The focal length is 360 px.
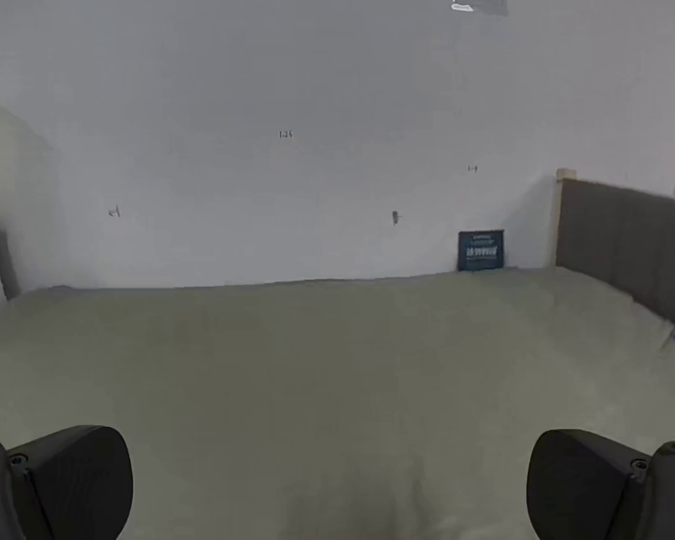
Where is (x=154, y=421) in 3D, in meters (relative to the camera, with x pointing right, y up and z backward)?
(-0.293, -0.246, -0.493)

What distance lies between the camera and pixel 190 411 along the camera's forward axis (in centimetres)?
52.4

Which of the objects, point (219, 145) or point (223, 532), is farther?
point (219, 145)

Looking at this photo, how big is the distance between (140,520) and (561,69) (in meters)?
1.618

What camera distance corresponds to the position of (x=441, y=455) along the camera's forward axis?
0.425m

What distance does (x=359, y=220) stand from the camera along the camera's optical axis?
3.740ft

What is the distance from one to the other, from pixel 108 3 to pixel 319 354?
1.369 metres

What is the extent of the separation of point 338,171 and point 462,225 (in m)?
0.459

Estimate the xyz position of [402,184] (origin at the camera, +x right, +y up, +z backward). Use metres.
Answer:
(0.210, 0.275, -1.111)

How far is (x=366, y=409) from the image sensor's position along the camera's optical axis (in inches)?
20.81

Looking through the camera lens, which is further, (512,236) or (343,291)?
(512,236)

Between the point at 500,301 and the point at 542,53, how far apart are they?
2.978 feet

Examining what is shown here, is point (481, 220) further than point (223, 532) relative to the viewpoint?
Yes

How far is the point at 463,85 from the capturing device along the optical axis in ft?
3.335

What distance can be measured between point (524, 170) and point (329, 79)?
729 millimetres

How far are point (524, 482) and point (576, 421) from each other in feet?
0.493

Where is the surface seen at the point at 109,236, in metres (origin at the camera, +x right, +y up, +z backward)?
(-0.827, 0.117, -1.122)

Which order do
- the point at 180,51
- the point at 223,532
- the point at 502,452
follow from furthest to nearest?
the point at 180,51 → the point at 502,452 → the point at 223,532

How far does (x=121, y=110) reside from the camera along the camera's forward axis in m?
0.990

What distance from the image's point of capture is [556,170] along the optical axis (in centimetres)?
110.5

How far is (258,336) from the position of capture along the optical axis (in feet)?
2.530

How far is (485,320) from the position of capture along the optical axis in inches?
30.21

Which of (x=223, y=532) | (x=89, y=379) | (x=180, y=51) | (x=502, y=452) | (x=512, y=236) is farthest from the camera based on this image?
(x=512, y=236)
